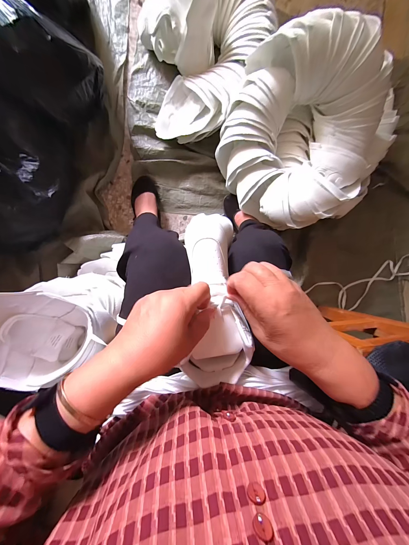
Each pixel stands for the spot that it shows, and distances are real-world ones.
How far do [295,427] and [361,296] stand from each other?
0.89m

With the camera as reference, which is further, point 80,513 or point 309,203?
point 309,203

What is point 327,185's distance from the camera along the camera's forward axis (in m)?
0.61

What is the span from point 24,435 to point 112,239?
1.880ft

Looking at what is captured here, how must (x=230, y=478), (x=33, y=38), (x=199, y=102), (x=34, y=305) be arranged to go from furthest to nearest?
1. (x=199, y=102)
2. (x=33, y=38)
3. (x=34, y=305)
4. (x=230, y=478)

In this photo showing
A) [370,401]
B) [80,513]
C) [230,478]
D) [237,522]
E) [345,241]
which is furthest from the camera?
[345,241]

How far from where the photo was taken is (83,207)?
0.72m

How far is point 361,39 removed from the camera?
0.51 meters

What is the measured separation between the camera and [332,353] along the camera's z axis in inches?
9.30

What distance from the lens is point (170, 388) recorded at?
0.32 meters

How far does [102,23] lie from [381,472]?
4.226 feet

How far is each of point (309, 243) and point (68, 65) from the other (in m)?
0.87

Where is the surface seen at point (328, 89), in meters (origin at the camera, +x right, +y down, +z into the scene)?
(0.325, -0.483, 0.583)

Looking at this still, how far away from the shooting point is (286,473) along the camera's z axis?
0.17 metres

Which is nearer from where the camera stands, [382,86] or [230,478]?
[230,478]

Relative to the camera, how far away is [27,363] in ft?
1.39

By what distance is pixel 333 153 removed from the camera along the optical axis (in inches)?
24.61

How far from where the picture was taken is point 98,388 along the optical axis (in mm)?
203

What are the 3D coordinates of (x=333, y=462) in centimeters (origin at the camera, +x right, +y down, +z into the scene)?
(10.4, 15.2, 18.3)

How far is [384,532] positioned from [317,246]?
0.80 meters

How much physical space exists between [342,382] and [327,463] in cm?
7.8

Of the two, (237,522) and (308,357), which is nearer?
(237,522)

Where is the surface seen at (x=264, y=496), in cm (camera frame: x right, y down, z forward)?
(4.3, 15.8, 16.0)
